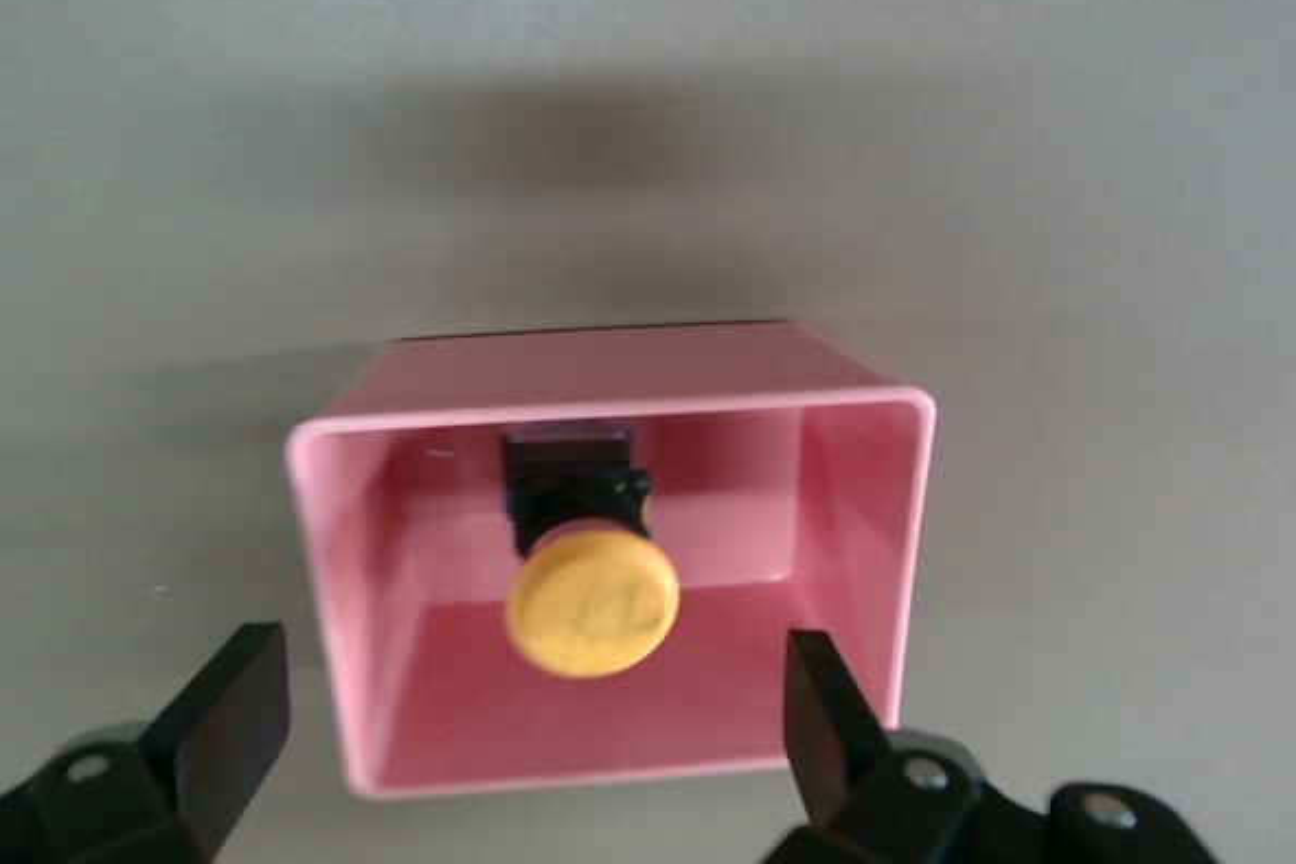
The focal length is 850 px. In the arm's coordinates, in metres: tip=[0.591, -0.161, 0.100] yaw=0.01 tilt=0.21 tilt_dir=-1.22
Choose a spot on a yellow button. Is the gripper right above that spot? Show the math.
Yellow button: at (590, 601)
Where the gripper would land: (541, 577)
Gap right in the image ~ 0.010 m
Gap up in the image ~ -0.006 m
Image right, in the arm's axes = (cos(yaw), sin(yaw)) = (cos(0.01), sin(0.01)) = (1.000, 0.010)
Image up, in the arm's axes = (-sin(yaw), cos(yaw)) = (-0.010, 1.000)
Move = gap right * image right + gap up * image up = 0.010 * (1.000, 0.010) + (-0.006) * (-0.010, 1.000) = (0.010, -0.006) m
New position = tip + move = (0.591, -0.161) + (0.010, -0.006) = (0.601, -0.167) m
Distance to move = sqrt(0.010**2 + (-0.006)**2) = 0.012 m
Lined up (within 0.02 m)? 0.012 < 0.02, so yes
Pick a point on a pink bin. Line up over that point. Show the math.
Pink bin: at (617, 371)
Where the gripper would land: (541, 577)
Gap right in the image ~ 0.020 m
Gap up in the image ~ 0.033 m
Image right, in the arm's axes = (cos(yaw), sin(yaw)) = (cos(0.01), sin(0.01)) = (1.000, 0.010)
Image up, in the arm's axes = (-sin(yaw), cos(yaw)) = (-0.010, 1.000)
Move = gap right * image right + gap up * image up = 0.020 * (1.000, 0.010) + 0.033 * (-0.010, 1.000) = (0.020, 0.033) m
New position = tip + move = (0.591, -0.161) + (0.020, 0.033) = (0.611, -0.128) m
Distance to move = sqrt(0.020**2 + 0.033**2) = 0.039 m
Lined up before the move (within 0.02 m)? 0.039 >= 0.02, so no
